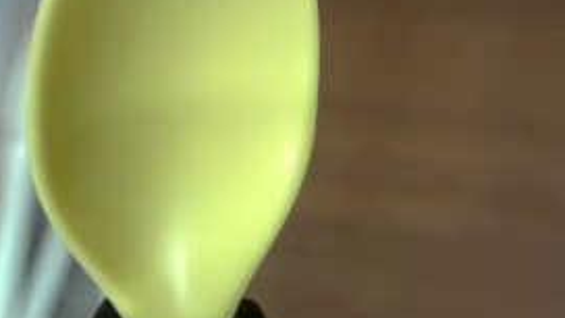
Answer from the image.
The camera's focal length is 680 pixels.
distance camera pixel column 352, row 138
That's 33.2 cm.

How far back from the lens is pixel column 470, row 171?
It's roughly 32.4 cm from the lens.

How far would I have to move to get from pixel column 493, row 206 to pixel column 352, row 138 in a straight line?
Just about 6.8 cm.

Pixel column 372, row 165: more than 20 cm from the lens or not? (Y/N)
Y

